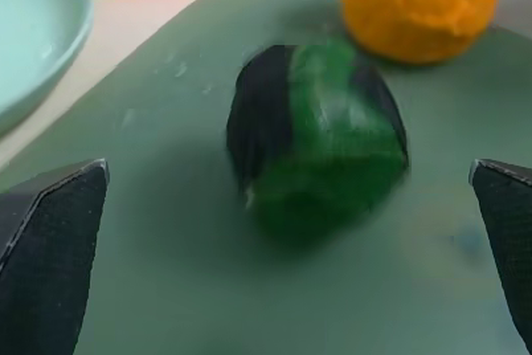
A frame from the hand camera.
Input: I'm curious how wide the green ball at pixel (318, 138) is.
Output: 5.1 cm
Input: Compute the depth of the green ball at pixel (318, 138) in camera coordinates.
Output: 13.7 cm
